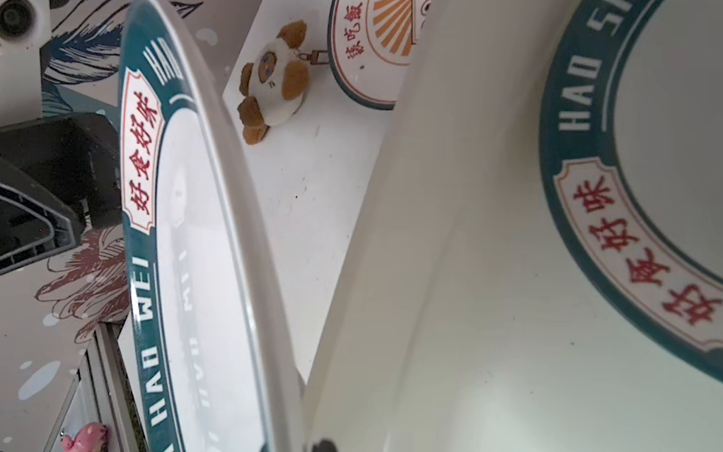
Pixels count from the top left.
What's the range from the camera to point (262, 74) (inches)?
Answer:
~15.0 in
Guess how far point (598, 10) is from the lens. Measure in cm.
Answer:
~21.0 cm
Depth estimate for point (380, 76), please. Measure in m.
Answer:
~0.326 m
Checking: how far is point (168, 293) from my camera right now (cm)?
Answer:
~18.3 cm
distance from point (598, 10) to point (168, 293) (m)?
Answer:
~0.209 m
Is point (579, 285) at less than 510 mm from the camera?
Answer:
Yes
